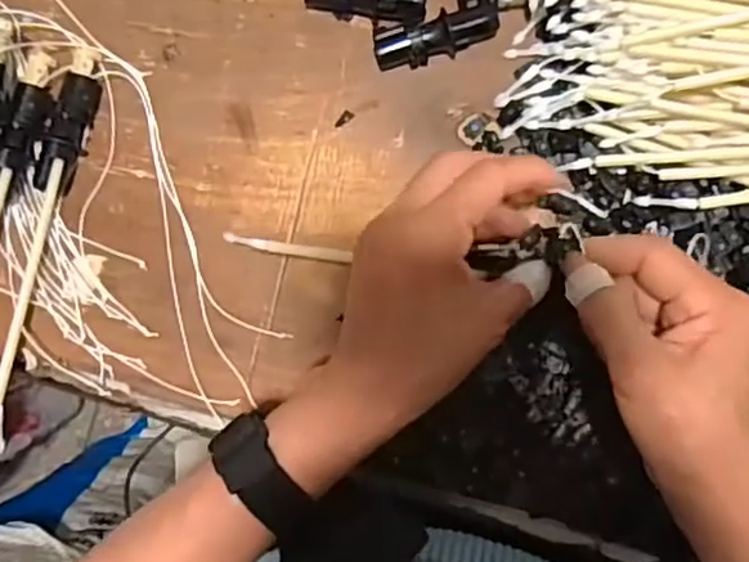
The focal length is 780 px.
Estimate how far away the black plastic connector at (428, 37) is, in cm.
42.2
